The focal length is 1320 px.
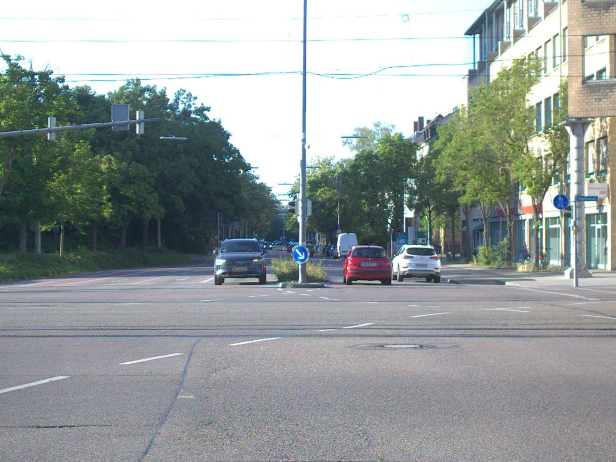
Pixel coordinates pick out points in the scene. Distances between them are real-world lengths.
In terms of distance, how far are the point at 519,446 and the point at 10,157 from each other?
62.4 metres

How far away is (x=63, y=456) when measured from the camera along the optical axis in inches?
345

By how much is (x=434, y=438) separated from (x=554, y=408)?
1863 mm

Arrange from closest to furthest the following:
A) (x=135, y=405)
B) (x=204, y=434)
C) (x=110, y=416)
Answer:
(x=204, y=434)
(x=110, y=416)
(x=135, y=405)

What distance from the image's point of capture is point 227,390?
1223 cm

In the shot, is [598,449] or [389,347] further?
[389,347]

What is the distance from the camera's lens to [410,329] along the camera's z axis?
20646 millimetres

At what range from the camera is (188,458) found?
861cm

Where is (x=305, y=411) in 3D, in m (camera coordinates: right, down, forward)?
(-0.02, 1.46, 10.74)

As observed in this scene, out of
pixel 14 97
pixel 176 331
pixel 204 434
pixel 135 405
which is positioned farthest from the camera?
pixel 14 97

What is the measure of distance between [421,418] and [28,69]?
60.2 meters

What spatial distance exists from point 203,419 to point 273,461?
6.58 ft

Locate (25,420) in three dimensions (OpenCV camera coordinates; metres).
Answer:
(-2.21, 1.47, 10.31)

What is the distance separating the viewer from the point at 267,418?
10.4m

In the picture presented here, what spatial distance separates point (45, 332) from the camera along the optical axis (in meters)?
19.7

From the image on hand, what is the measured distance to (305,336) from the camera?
19.1 metres

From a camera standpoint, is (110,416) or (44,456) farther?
(110,416)

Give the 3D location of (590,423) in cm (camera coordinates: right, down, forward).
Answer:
(213, 144, 996)

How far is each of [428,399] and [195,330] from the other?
9.31m

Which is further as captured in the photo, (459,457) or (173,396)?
(173,396)

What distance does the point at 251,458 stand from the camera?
855cm

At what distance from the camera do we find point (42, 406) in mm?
11157

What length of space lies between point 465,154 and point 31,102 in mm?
25198
